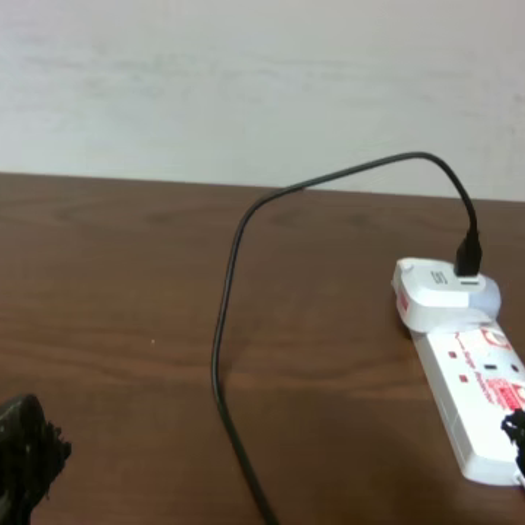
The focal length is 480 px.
Input: Align with the white adapter at [480, 381]: left or right?
Options: left | right
Output: right
Input: Distance from the jaw tips to the white adapter at [480, 381] along the approach axis?
Options: 16.9 centimeters | 9.6 centimeters
Output: 16.9 centimeters
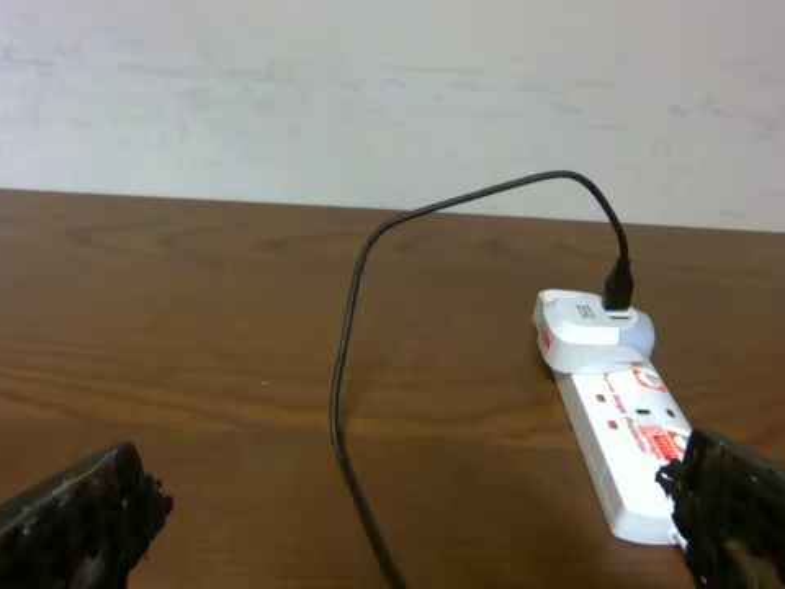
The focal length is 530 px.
Input: Align with the white adapter at [632, 427]: left or right?
Options: right | left
Output: right
Input: Distance from the jaw tips to the white adapter at [632, 427] along the approach axis?
Options: 31.9 centimeters | 60.0 centimeters | 16.9 centimeters
Output: 16.9 centimeters
